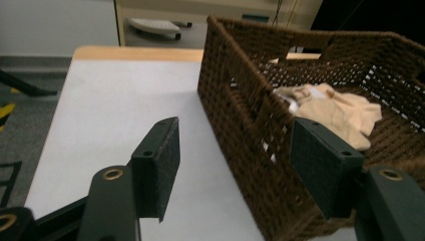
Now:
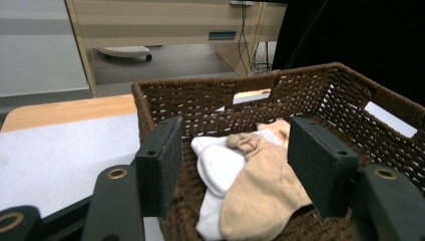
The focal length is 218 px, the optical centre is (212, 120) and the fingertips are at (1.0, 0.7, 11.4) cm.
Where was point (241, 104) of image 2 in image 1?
[293, 60]
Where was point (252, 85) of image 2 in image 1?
[308, 41]
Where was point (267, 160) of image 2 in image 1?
[318, 107]
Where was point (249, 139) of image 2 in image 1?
[301, 88]
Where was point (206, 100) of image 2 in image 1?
[265, 49]
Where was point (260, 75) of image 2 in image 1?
[317, 32]
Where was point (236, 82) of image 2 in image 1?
[294, 34]
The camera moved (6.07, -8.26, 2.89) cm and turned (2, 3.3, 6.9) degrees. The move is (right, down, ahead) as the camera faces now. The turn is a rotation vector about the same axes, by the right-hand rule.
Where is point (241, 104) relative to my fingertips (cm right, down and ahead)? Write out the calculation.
Match in image 1: (293, 60)
Lens distortion: small
With the camera's turn undone = (293, 60) rotated by (-2, -3.3, -6.9) degrees = (271, 61)
Shift in y = 61 − 104 = -43 px
Pixels from centre = 61 − 120 = -59 px
Depth = (focal length × move down − pixels from centre × move ahead) / shift = (218 × (-8.26) − (-59) × 2.89) / (-43) = (-1800.68 − (-170.51)) / (-43) = -1630.17 / (-43) = 37.9 cm
Right of the camera ≈ 4.9 cm
Down from the camera ≈ -2.7 cm
Offset = (right, down, depth) − fingertips = (4.9, -2.7, 37.9) − (1.0, 0.7, 11.4) = (3.9, -3.4, 26.5) cm
If I closed now, would that point be between the fingertips? no
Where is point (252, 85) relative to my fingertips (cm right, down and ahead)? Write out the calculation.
Match in image 1: (308, 41)
Lens distortion: small
With the camera's turn undone = (308, 41) rotated by (-2, -3.3, -6.9) degrees = (283, 41)
Shift in y = 41 − 85 = -44 px
Pixels from centre = 41 − 120 = -79 px
Depth = (focal length × move down − pixels from centre × move ahead) / shift = (218 × (-8.26) − (-79) × 2.89) / (-44) = (-1800.68 − (-228.31)) / (-44) = -1572.37 / (-44) = 35.7 cm
Right of the camera ≈ 6.4 cm
Down from the camera ≈ -5.7 cm
Offset = (right, down, depth) − fingertips = (6.4, -5.7, 35.7) − (1.0, 0.7, 11.4) = (5.4, -6.4, 24.3) cm
If I closed now, would that point be between the fingertips? no
